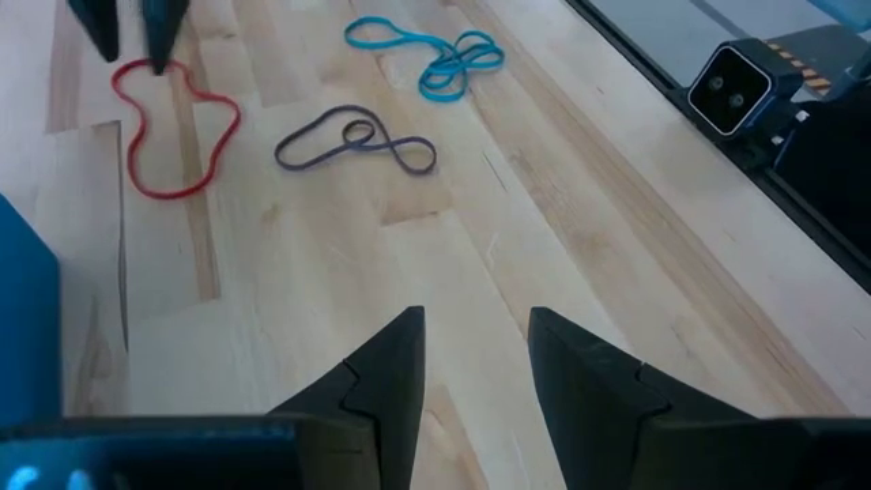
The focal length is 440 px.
**Tell me the sideways offset of the teal bin at (29, 263) relative to the end effector.**
Centering the tool tip on the teal bin at (29, 263) calls for a sideways translation of 195 mm left.

**How far ahead of your fingertips is the teal bin at (29, 263), counting only the way the gripper faces?**
In the gripper's forward direction, the gap from the tips to the teal bin at (29, 263) measures 85 mm.

